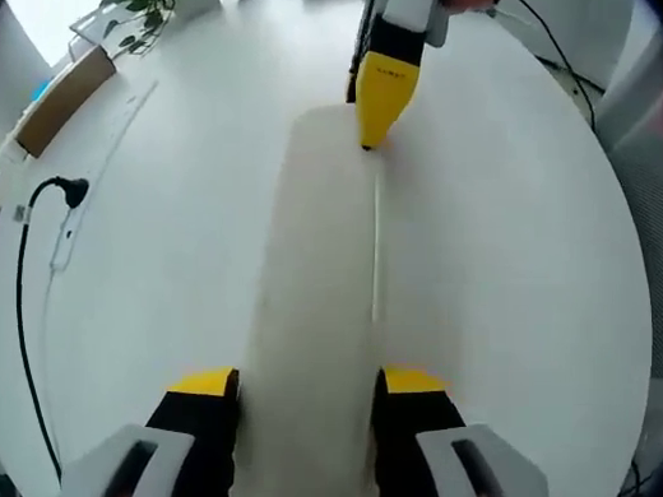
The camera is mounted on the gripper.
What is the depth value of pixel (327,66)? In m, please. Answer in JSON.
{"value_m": 0.230}
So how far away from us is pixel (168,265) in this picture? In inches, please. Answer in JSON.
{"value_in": 6.3}
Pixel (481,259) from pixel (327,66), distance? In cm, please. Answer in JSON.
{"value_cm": 23.0}
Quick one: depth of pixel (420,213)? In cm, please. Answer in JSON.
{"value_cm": 15.7}
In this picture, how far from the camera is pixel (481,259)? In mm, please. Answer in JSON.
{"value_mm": 142}
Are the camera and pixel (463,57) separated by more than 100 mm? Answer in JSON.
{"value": true}
